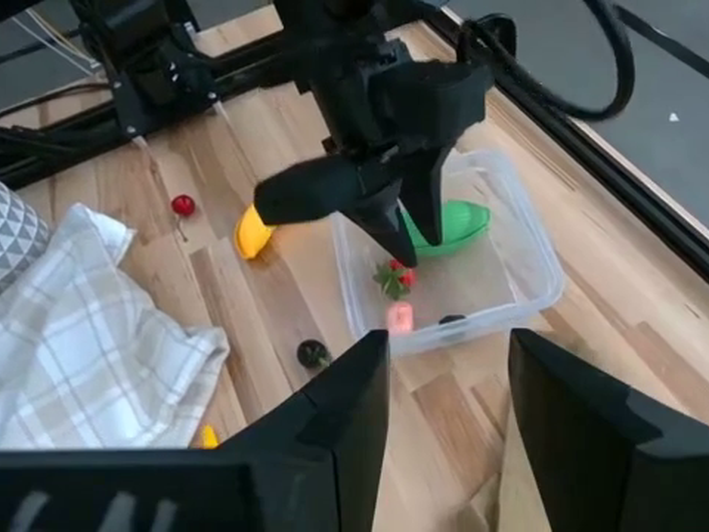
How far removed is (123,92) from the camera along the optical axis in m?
0.65

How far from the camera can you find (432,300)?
0.43 metres

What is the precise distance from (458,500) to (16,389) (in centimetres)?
34.8

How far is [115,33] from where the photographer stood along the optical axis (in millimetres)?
532

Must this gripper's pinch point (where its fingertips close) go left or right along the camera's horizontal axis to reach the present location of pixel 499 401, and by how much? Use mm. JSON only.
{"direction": "right", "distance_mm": 95}

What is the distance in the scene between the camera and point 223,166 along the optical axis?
58.6cm

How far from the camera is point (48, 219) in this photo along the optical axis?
0.59 m

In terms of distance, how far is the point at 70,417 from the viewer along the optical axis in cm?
40.2

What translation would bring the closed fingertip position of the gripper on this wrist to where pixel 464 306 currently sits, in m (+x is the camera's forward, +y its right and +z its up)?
(0.319, 0.077, -0.018)

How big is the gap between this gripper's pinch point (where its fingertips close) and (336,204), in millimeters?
198

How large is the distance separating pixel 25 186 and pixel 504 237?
22.77 inches

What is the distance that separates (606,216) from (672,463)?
457 millimetres

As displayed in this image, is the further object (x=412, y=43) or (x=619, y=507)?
(x=412, y=43)

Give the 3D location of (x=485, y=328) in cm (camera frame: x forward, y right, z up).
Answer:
(40.1, 11.3, -5.4)

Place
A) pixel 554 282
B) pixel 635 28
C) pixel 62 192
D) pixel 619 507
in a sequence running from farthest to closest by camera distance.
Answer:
pixel 635 28 > pixel 62 192 > pixel 554 282 > pixel 619 507

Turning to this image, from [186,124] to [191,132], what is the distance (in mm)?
17

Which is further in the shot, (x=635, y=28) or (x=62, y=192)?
(x=635, y=28)

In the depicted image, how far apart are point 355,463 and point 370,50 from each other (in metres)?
0.28

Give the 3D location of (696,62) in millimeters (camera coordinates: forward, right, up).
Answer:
(1696, 1321, 788)

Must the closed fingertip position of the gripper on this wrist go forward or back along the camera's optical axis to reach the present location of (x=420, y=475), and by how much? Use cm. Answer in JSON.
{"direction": "forward", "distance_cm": 25.4}

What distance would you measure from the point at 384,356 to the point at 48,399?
398 millimetres

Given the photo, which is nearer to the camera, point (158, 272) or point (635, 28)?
point (158, 272)

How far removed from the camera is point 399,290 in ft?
1.42

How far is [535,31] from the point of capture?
1.97 m

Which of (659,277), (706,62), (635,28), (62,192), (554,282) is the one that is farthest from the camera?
(635,28)

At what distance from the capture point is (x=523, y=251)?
1.452ft

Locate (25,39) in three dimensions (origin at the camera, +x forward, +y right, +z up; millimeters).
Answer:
(2626, -1660, 1156)
